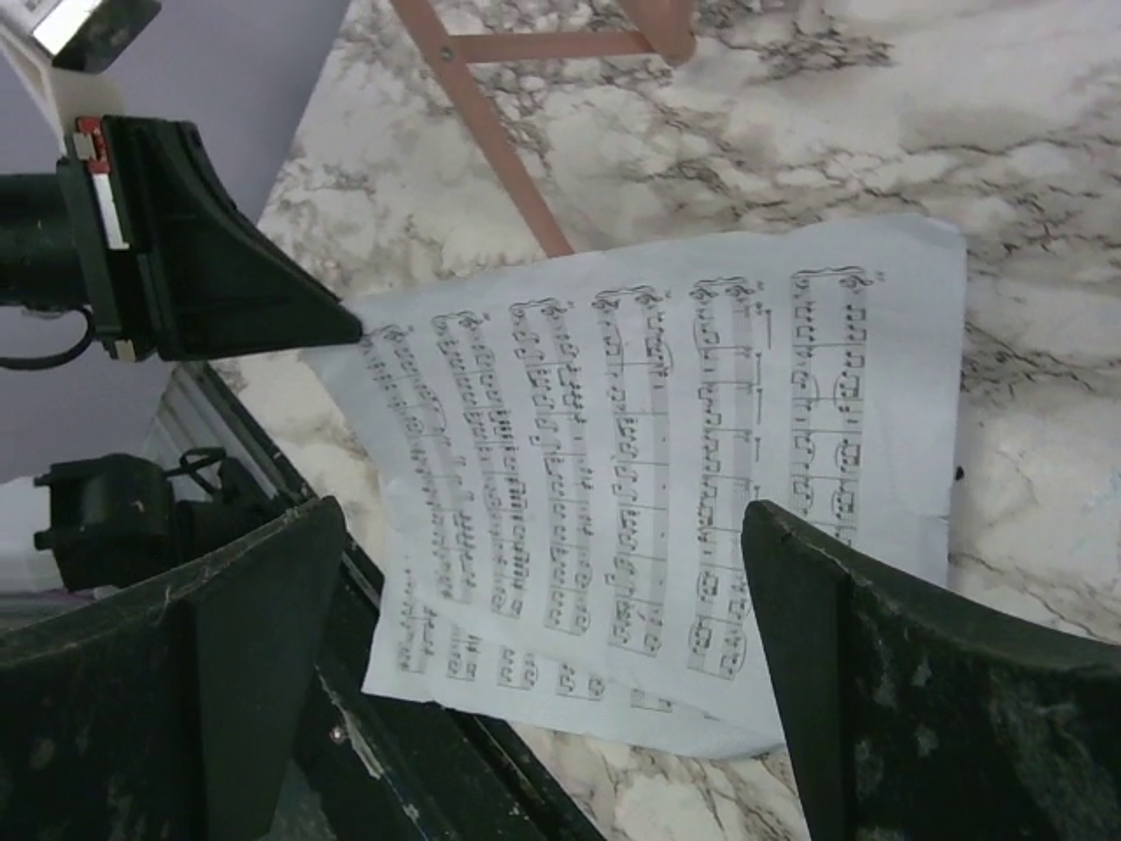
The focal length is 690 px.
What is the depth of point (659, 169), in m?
0.38
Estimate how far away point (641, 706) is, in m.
0.32
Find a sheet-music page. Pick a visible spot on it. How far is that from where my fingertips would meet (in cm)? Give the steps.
Where the fingertips would meet: pixel (538, 515), depth ≈ 14.9 cm
Sheet-music page: pixel (573, 421), depth ≈ 33.4 cm
Forward = object depth - fingertip depth = 33.4 - 14.9 = 18.5 cm
Right of the fingertips ≈ 1.0 cm
Down from the fingertips ≈ -2.1 cm
Distance = √(forward² + right² + down²) = √(18.5² + 1.0² + (-2.1)²) = 18.6 cm
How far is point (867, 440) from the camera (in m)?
0.27
